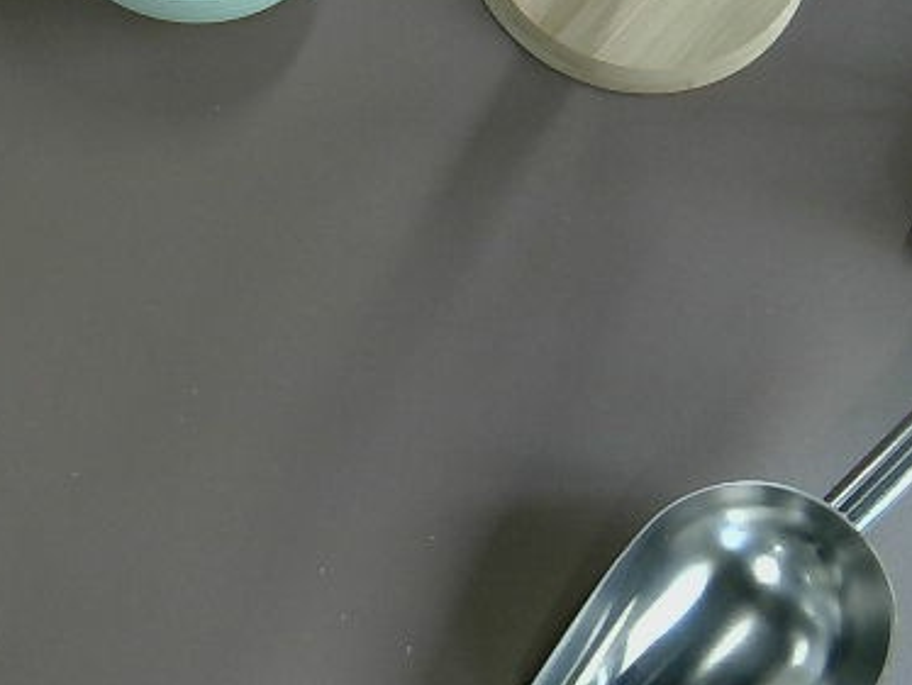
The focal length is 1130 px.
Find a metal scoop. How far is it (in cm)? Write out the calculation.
Location: (727, 644)
Opposite edges: (702, 491), (881, 670)
Size in the image = √((881 - 702)² + (670 - 491)²) = 253 px
Physical size ≈ 8.6 cm
Distance from the camera = focal length × physical size / size in the image = 1130 × 8.6 / 253 = 38.4 cm
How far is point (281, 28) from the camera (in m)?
0.459
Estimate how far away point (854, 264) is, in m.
0.460
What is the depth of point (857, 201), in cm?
46.5
